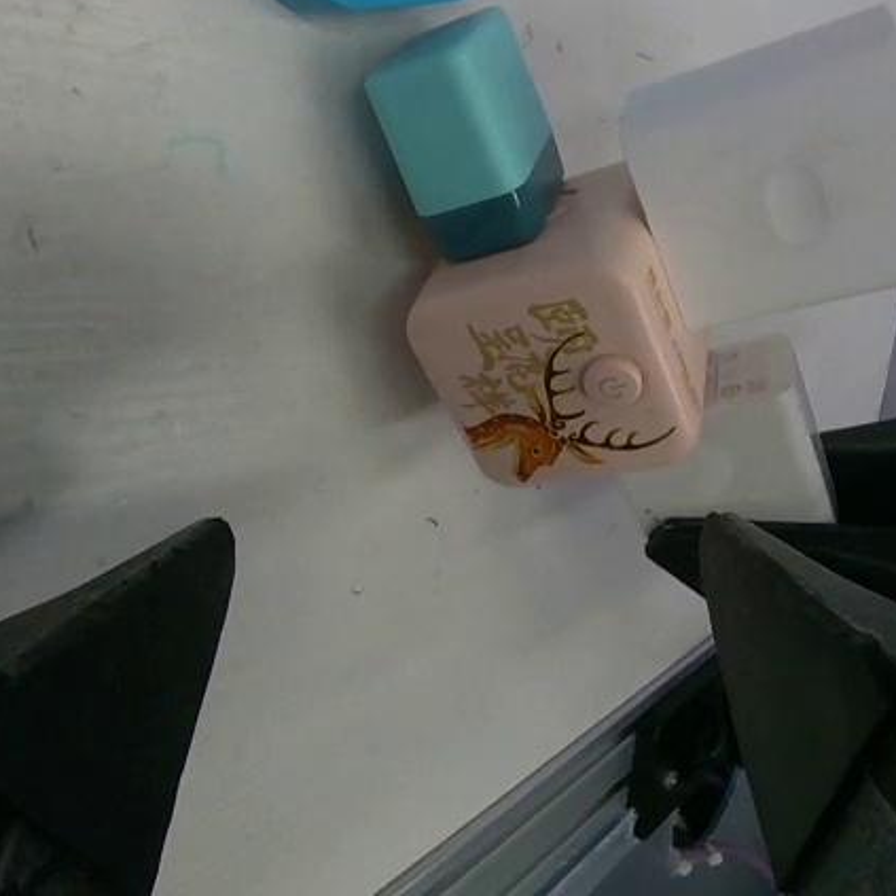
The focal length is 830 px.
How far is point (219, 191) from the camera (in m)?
0.169
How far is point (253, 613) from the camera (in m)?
0.201
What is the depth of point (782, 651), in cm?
10.8
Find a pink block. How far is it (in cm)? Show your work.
Location: (564, 361)
Edges: (443, 400), (672, 299)
Apparent size = √((672 - 443)² + (400 - 299)²) = 250 px
Physical size ≈ 5.6 cm
Depth = focal length · physical size / apparent size = 830 · 5.6 / 250 = 18.6 cm
